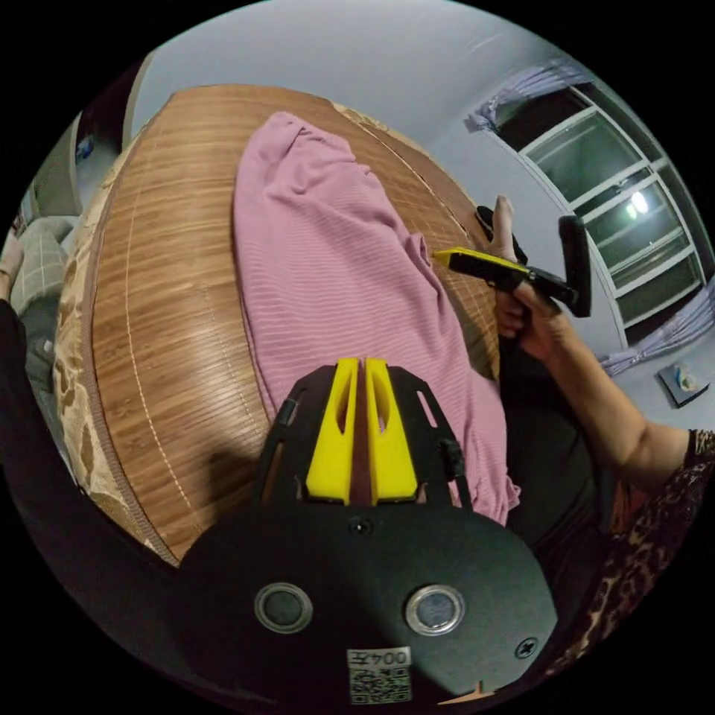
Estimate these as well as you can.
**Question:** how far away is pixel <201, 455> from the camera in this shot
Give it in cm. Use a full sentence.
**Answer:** Pixel <201, 455> is at a depth of 14.3 cm.

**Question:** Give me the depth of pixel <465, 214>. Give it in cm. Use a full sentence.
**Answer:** Pixel <465, 214> is at a depth of 86.5 cm.

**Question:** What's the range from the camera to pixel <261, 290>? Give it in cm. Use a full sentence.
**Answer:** The z-distance from the camera to pixel <261, 290> is 20.3 cm.

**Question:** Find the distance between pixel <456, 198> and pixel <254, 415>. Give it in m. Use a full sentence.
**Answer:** The distance from pixel <456, 198> to pixel <254, 415> is 1.413 m.

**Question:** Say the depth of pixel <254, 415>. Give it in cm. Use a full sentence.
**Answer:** From the viewpoint of this photo, pixel <254, 415> is 18.0 cm away.

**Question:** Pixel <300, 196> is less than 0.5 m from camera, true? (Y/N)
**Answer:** Y.

